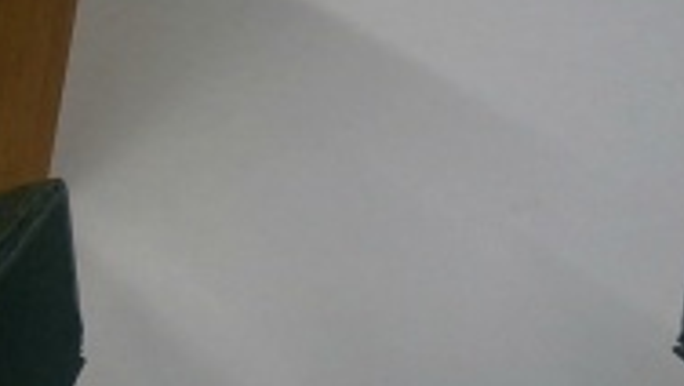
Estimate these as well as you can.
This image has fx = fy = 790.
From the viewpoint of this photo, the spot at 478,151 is 18.5 centimeters away.
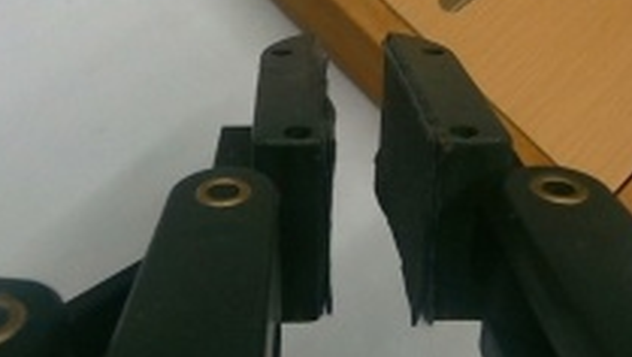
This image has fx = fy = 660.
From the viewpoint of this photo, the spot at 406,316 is 13.9 centimeters away.
